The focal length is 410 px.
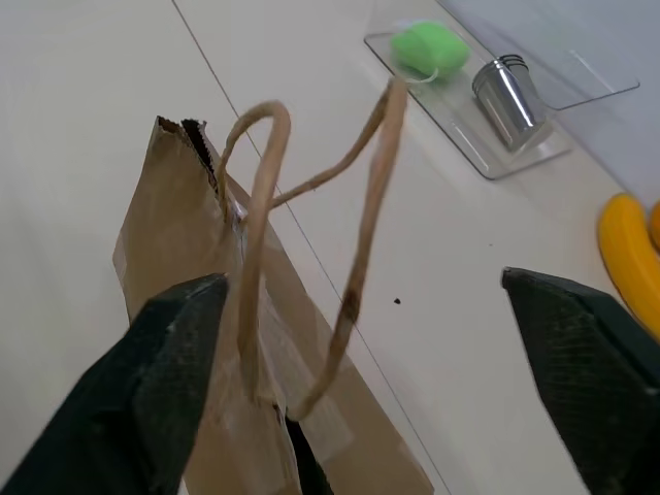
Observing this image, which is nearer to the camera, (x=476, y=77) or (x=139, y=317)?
(x=139, y=317)

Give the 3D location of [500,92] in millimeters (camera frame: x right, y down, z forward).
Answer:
(194, -173, 453)

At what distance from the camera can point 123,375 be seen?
60 millimetres

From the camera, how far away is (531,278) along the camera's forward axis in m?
0.092

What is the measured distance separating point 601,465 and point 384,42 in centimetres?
51.7

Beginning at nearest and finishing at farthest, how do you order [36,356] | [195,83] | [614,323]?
[614,323] < [36,356] < [195,83]

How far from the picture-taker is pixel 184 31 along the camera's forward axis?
0.415 metres

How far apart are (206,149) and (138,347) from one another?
0.101 metres

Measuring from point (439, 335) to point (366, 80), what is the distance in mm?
293

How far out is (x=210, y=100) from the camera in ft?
1.213

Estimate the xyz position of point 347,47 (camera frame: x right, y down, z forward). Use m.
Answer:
(0.023, -0.234, 0.476)

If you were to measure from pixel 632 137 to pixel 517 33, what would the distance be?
204 millimetres

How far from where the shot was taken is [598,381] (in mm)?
68

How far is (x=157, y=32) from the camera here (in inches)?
15.91

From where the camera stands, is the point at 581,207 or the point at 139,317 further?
the point at 581,207

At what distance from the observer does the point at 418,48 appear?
45.8 cm

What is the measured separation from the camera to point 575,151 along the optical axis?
1.674 feet

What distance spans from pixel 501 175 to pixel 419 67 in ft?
0.519

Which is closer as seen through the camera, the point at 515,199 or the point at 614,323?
the point at 614,323

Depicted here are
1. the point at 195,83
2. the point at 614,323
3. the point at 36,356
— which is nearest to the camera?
the point at 614,323

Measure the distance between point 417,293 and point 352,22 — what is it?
37.0 centimetres

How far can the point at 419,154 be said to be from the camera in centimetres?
41.5

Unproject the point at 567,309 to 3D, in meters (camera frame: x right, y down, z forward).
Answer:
(0.045, 0.012, 0.077)
